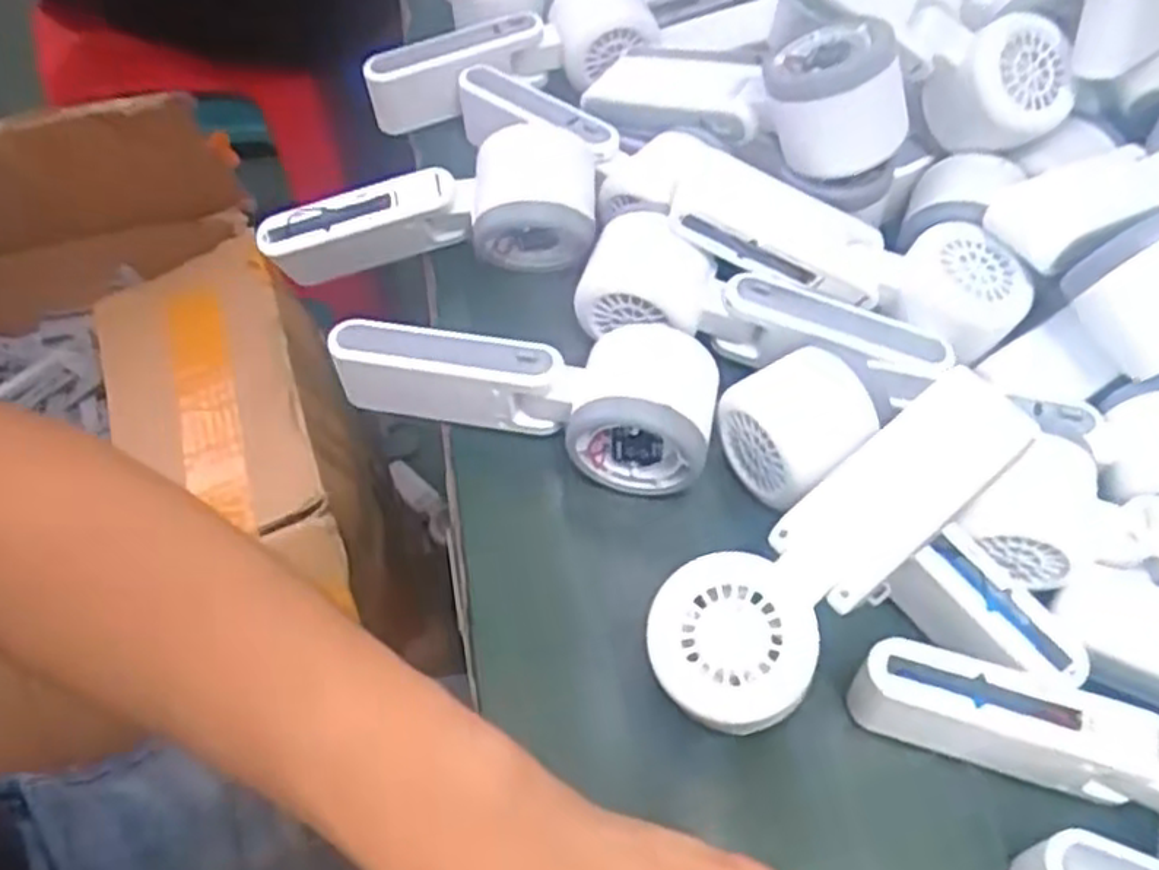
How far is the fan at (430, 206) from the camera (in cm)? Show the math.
Endpoints: (258, 226), (594, 206)
Physical size ≈ 16.9 cm
Size in the image = √((594 − 258)² + (226 − 206)²) = 337 px
Focal length ≈ 930 px
Distance from the camera = focal length × physical size / size in the image = 930 × 16.9 / 337 = 46.6 cm
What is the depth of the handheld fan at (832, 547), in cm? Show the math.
Endpoints: (976, 374), (681, 708)
Physical size ≈ 16.4 cm
Size in the image = √((976 − 681)² + (708 − 374)²) = 446 px
Distance from the camera = focal length × physical size / size in the image = 930 × 16.4 / 446 = 34.2 cm
